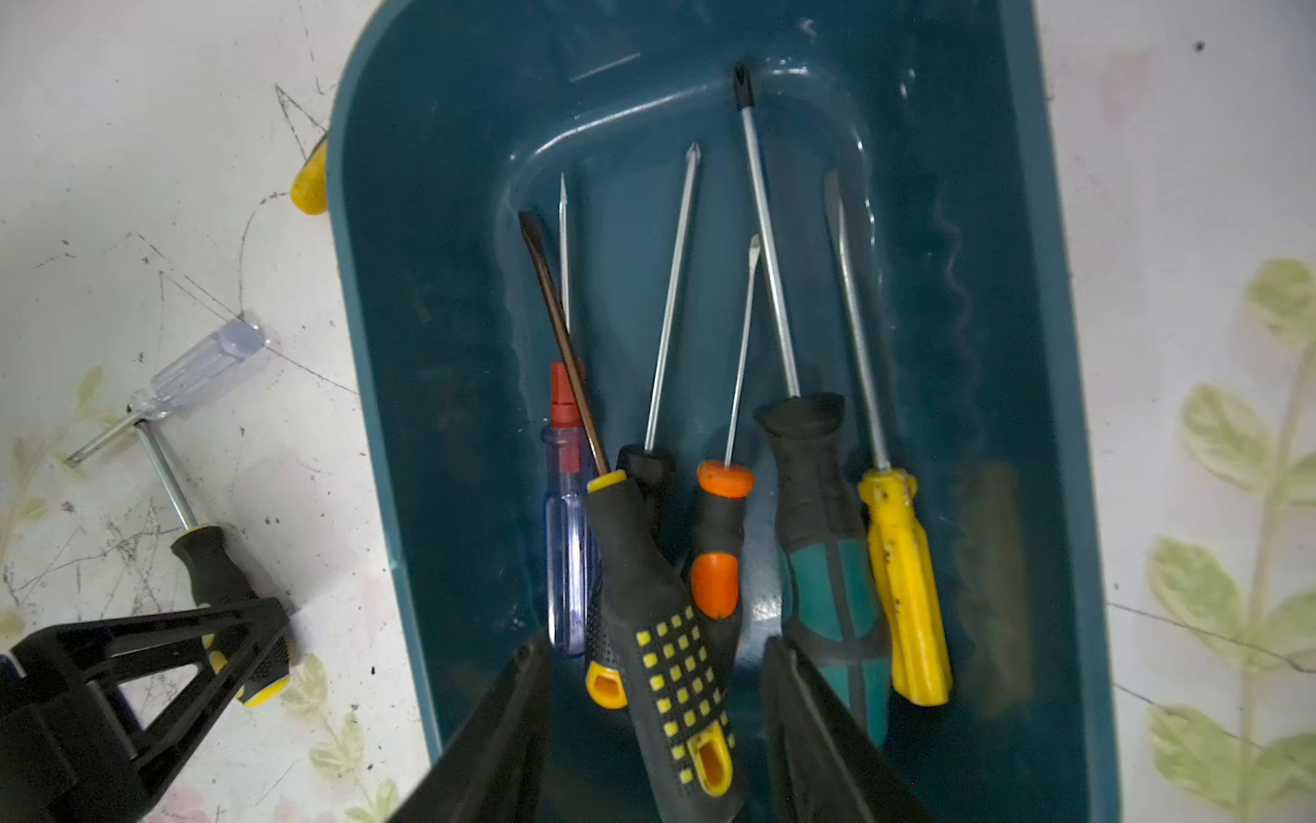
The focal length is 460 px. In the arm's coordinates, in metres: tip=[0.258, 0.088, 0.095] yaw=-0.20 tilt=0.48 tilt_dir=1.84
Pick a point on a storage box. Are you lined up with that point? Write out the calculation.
Storage box: at (442, 356)
Where the gripper would land: (695, 561)
Gap right in the picture ≈ -0.082 m
Gap up in the picture ≈ 0.064 m
Picture right, in the arm's axes = (cos(yaw), sin(yaw)) = (cos(-0.20), sin(-0.20)) = (0.980, -0.199)
Picture up, in the arm's axes = (-sin(yaw), cos(yaw)) = (0.199, 0.980)
Move = gap right × picture right + gap up × picture up = -0.082 × (0.980, -0.199) + 0.064 × (0.199, 0.980) = (-0.068, 0.079) m
New position = tip + move = (0.258, 0.088) + (-0.068, 0.079) = (0.190, 0.167) m
Length of the move = √((-0.068)² + 0.079²) = 0.104 m
Lined up (within 0.02 m)? 0.104 ≥ 0.02, so no
